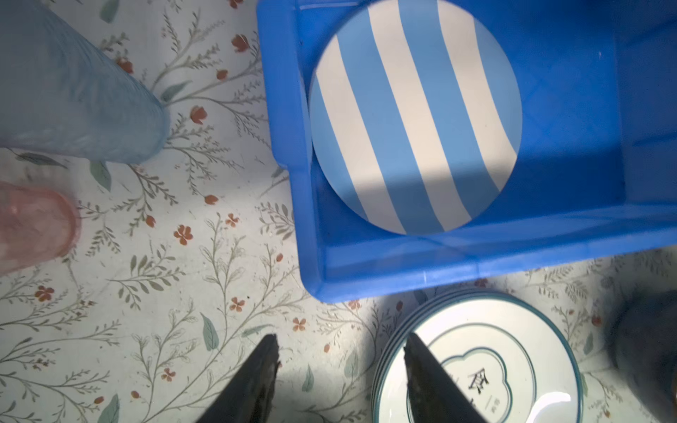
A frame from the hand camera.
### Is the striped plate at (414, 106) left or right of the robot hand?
right

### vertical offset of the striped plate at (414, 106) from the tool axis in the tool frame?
7.0cm up

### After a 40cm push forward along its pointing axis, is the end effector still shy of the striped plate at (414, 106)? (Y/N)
N

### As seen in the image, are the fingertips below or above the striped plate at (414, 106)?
below

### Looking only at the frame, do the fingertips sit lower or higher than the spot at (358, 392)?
higher

